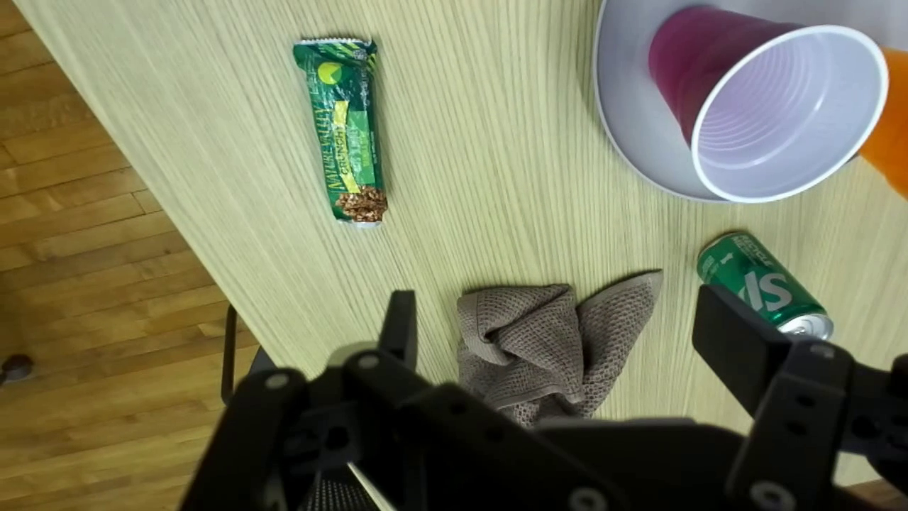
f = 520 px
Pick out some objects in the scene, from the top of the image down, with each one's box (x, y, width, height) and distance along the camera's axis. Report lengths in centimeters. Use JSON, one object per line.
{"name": "light purple plate", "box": [592, 0, 316, 202], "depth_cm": 37.3}
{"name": "pink plastic cup", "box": [648, 6, 240, 196], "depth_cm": 31.7}
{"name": "green granola bar", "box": [293, 38, 94, 187], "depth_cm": 32.0}
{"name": "green soda can", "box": [697, 232, 137, 108], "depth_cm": 42.3}
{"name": "gray cloth", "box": [458, 271, 204, 156], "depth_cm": 44.4}

